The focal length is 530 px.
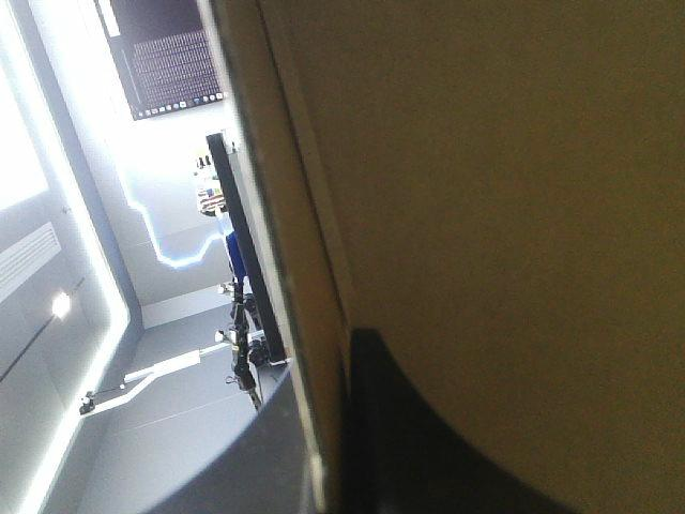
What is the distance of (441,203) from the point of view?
134 mm

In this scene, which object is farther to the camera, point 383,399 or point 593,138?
point 593,138

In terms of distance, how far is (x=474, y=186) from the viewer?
0.438 feet

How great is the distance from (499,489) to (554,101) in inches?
3.93

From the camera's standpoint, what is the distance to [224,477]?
66mm

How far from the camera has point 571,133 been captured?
133 millimetres

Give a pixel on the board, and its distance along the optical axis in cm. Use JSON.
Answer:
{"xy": [514, 161], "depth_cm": 13.3}

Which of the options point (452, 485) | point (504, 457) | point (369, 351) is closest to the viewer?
point (452, 485)

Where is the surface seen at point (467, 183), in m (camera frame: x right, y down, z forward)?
(0.032, -0.012, 0.133)

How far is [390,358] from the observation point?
0.101 metres

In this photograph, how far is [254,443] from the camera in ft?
0.244

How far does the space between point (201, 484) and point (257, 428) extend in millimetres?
15

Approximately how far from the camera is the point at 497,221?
0.136m

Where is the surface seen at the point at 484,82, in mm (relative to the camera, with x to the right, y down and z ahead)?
(36, -36, 130)

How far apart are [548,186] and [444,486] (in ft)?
0.304

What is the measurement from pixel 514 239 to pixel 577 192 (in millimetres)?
20

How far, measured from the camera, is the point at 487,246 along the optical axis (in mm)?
137

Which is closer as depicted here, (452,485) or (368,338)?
(452,485)
